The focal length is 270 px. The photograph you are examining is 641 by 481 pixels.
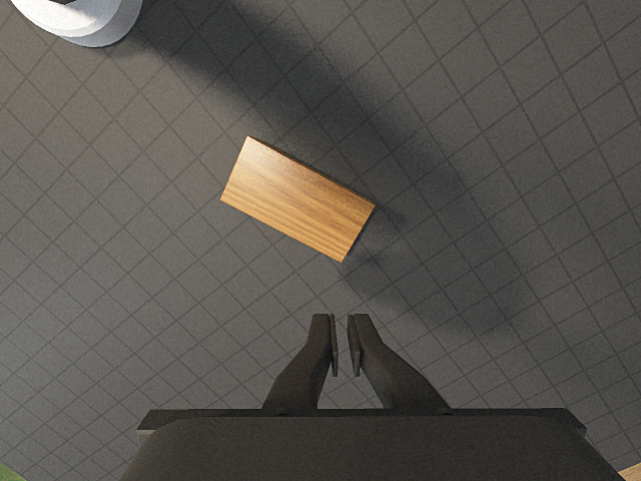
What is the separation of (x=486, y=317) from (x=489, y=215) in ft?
0.316

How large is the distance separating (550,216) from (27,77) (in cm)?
43.2

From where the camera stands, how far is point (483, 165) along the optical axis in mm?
216

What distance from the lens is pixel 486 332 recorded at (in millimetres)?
257

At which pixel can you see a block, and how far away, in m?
(295, 199), 0.199 m

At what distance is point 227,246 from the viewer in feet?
0.795

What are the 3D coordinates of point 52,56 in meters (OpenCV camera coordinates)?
(-0.203, -0.139, 0.206)

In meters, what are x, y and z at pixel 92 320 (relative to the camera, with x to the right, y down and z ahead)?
(-0.226, 0.079, 0.269)

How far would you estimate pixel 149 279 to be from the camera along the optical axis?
25.4 cm

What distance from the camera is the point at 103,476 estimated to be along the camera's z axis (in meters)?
0.329

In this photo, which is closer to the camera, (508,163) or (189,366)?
(508,163)

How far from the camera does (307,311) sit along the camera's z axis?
0.845 feet

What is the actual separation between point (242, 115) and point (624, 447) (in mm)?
504

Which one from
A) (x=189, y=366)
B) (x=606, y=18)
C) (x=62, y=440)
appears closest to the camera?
(x=606, y=18)

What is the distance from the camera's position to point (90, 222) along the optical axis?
0.241 meters

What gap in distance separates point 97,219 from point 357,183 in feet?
0.753

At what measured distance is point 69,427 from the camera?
12.17 inches

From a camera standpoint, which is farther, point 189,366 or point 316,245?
point 189,366
